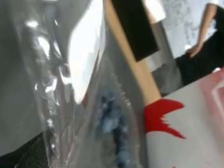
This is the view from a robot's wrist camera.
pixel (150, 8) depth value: 60.6 cm
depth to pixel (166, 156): 39.1 cm
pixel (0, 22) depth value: 17.6 cm
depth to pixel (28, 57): 19.3 cm
